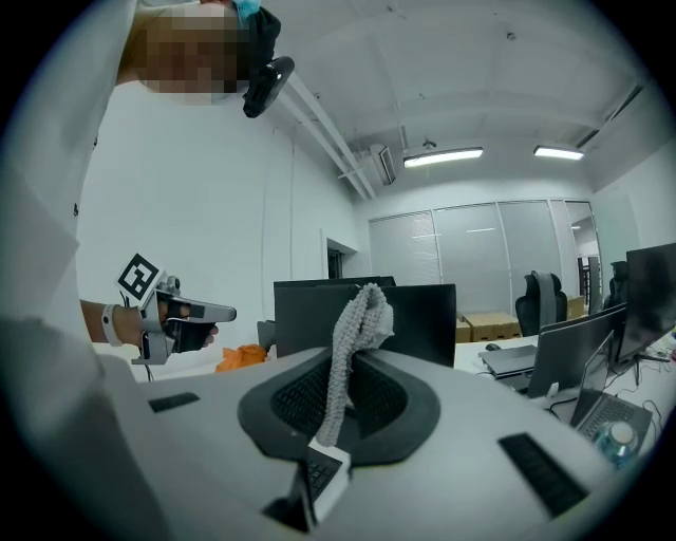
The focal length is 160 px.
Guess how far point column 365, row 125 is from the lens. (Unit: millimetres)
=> Around 1957 millimetres.
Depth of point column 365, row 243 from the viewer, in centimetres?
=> Around 297.8 centimetres.
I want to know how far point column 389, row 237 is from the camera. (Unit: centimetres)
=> Around 281.6 centimetres.
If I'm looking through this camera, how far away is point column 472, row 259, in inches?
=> Around 85.5 inches.
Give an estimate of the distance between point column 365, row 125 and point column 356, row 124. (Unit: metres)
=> Around 0.149 metres.
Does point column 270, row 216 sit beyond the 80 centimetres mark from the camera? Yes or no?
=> Yes.
